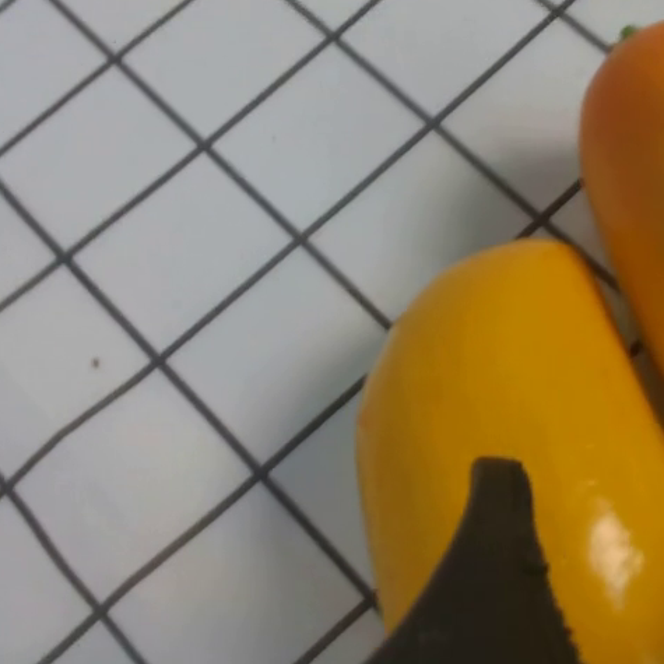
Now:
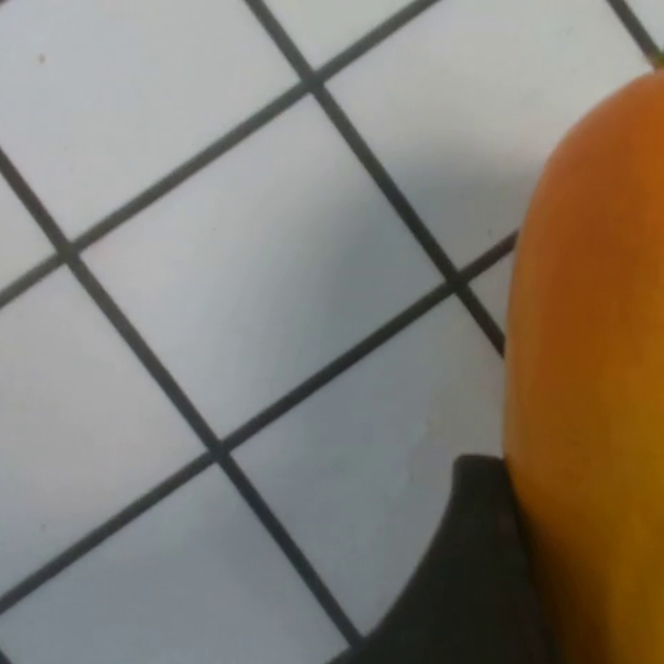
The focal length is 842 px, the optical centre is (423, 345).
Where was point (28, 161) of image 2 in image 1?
[270, 198]
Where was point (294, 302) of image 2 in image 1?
[439, 249]
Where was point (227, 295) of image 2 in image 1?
[397, 252]
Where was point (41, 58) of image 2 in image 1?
[271, 141]
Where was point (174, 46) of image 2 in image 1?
[348, 121]
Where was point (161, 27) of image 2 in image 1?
[339, 112]
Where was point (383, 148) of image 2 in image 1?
[481, 152]
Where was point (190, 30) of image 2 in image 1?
[356, 110]
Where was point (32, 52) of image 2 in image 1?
[266, 139]
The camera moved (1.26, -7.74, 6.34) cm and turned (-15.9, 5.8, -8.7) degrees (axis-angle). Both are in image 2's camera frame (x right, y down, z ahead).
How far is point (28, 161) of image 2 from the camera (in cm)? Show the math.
Same point in image 1: (270, 198)
Lens distortion: small
Corrected for the turn = (270, 198) rotated by (15.9, -5.8, 8.7) degrees = (206, -101)
Shift in y = -101 − 161 = -262 px
Pixels from centre = -101 − 345 = -446 px
Depth = (focal length × move down − pixels from centre × move ahead) ÷ shift = (842 × (-7.74) − (-446) × 6.34) ÷ (-262) = (-6517.08 − (-2827.64)) ÷ (-262) = -3689.44 ÷ (-262) = 14.1 cm
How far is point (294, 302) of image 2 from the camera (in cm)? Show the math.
Same point in image 1: (439, 249)
Lens distortion: small
Corrected for the turn = (439, 249) rotated by (15.9, -5.8, 8.7) degrees = (386, -5)
Shift in y = -5 − 302 = -307 px
Pixels from centre = -5 − 345 = -350 px
Depth = (focal length × move down − pixels from centre × move ahead) ÷ shift = (842 × (-7.74) − (-350) × 6.34) ÷ (-307) = (-6517.08 − (-2219)) ÷ (-307) = -4298.08 ÷ (-307) = 14.0 cm
